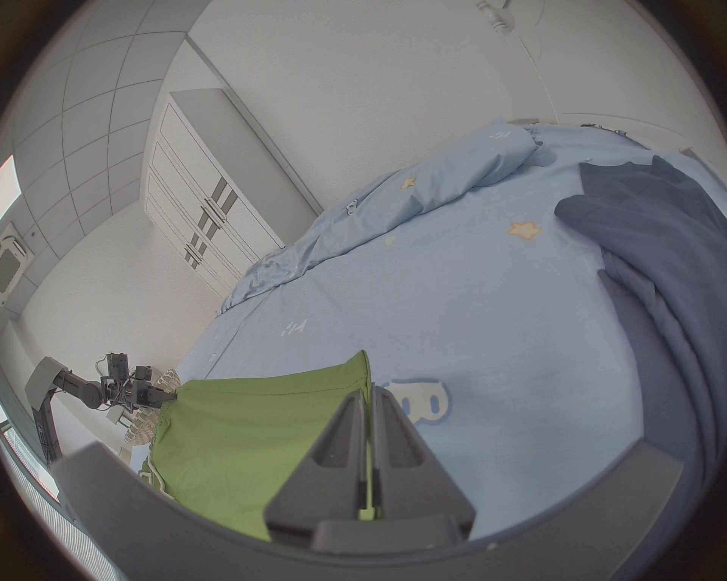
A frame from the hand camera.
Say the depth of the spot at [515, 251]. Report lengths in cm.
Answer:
approx. 15.4 cm
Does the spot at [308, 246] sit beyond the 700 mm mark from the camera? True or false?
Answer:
false
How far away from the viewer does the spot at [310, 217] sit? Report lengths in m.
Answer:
approx. 1.515 m
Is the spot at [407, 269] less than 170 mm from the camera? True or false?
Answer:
false
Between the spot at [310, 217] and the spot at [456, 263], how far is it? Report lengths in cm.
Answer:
approx. 153.2 cm
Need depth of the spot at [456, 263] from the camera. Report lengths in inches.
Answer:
approx. 7.6 in
